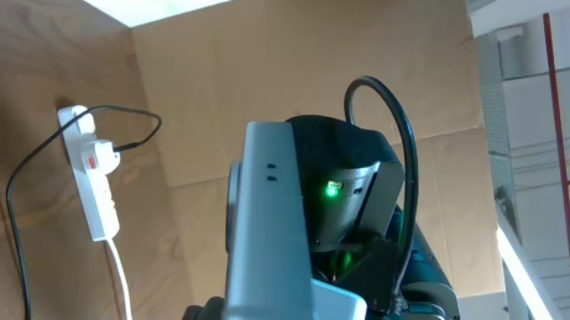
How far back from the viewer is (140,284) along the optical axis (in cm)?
73.3

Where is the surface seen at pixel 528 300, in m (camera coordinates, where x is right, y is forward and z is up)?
(1.721, 2.970, -1.006)

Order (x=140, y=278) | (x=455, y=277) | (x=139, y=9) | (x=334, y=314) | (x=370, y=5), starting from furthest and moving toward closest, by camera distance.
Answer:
1. (x=455, y=277)
2. (x=370, y=5)
3. (x=139, y=9)
4. (x=140, y=278)
5. (x=334, y=314)

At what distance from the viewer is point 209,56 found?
3.190ft

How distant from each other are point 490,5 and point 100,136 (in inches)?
96.80

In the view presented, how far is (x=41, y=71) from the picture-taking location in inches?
21.41

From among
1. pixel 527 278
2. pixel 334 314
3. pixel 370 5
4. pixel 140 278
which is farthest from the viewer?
pixel 527 278

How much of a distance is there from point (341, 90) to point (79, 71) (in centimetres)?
57.2

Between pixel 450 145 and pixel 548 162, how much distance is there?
263.3 centimetres

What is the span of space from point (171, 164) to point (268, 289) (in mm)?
987

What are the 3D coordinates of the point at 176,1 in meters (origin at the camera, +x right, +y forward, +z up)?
(-0.244, 0.888, 0.352)

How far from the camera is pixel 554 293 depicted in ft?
10.56

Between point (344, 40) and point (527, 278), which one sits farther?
point (527, 278)

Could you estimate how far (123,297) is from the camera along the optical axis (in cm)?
64.7

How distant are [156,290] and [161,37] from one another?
0.60 meters

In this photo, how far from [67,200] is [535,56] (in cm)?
338.9

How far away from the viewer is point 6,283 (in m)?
0.39

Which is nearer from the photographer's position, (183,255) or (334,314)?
(334,314)

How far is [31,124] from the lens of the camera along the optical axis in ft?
1.62

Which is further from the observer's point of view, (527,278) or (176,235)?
(527,278)

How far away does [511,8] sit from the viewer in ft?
8.43

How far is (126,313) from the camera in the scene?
64.0 centimetres

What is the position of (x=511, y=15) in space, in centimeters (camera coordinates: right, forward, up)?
(143.9, 275.6, 92.4)
